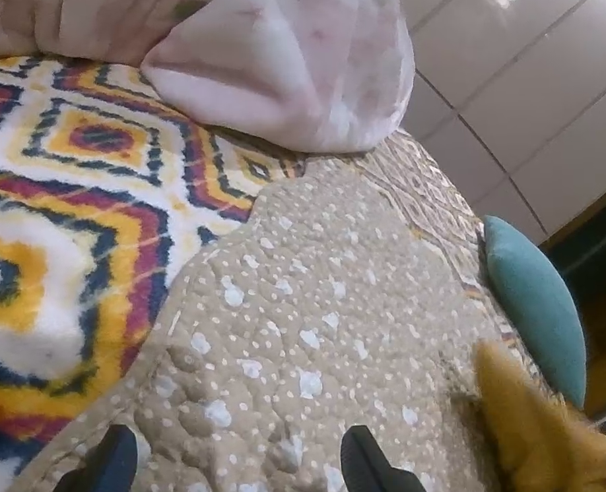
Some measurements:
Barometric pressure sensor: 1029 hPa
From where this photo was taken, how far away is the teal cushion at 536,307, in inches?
29.1 in
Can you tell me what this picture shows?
A beige quilted cloth with white spots lies over colourful patterned fabric, with a pale pink fabric item behind it, a teal cushion to the right and a blurry mustard-yellow object in the lower right corner.
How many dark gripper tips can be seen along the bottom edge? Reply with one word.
Two
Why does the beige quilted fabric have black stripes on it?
It has white spots, not black stripes.
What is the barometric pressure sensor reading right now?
The barometric pressure sensor reads 1029 hPa.
